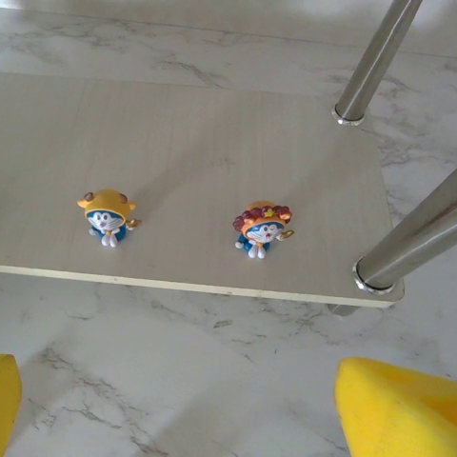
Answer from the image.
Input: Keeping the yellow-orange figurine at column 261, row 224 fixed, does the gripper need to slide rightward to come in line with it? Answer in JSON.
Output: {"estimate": true}
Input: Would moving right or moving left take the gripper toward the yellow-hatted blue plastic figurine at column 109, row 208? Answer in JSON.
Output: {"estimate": "left"}
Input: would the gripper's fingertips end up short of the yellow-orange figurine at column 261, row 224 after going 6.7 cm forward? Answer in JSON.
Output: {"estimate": true}
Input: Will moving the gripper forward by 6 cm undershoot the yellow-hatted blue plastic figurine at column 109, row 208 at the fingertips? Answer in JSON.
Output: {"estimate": true}
